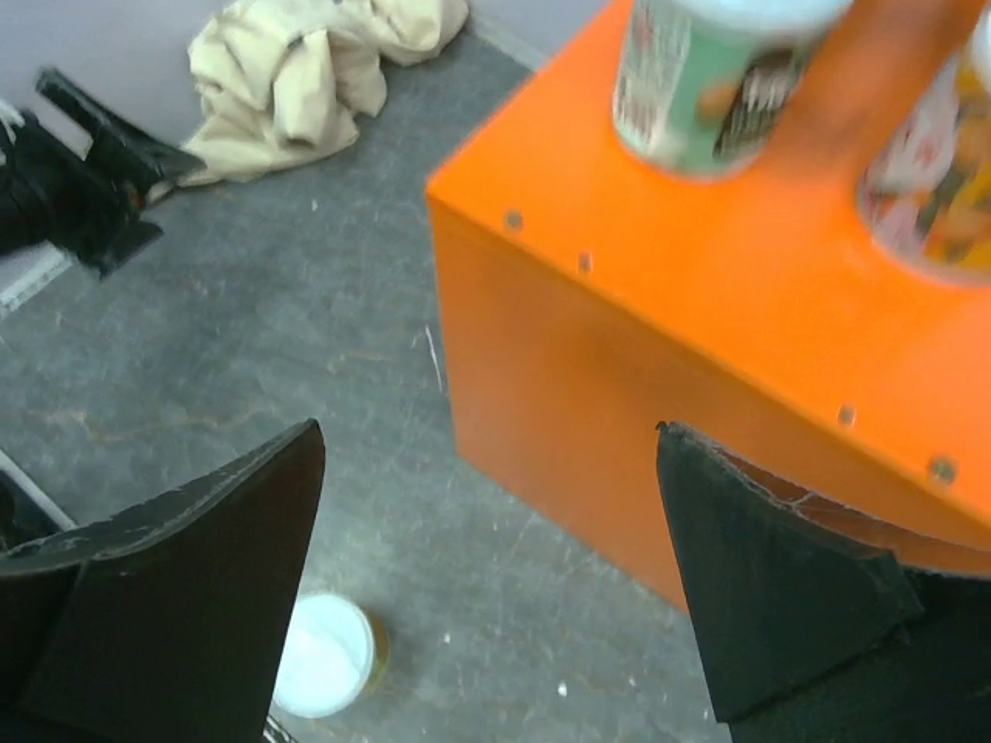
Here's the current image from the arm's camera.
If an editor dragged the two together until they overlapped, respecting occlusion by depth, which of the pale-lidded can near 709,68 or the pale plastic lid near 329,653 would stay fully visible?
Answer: the pale-lidded can
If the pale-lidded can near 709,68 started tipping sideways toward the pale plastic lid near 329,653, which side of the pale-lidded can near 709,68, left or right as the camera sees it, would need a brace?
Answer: left
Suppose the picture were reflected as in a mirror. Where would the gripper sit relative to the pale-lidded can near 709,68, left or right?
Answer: right
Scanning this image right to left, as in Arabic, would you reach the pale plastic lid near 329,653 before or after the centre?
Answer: after
